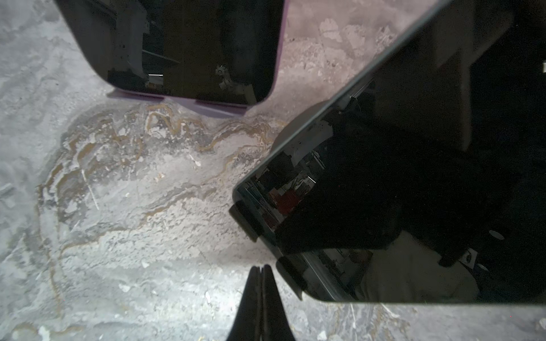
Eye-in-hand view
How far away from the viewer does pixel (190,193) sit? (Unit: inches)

4.9 in

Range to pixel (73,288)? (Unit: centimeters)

12.3 cm

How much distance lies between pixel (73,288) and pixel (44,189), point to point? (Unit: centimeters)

6.3 cm

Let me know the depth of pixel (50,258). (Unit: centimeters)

12.4 cm

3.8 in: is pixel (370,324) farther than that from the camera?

Yes

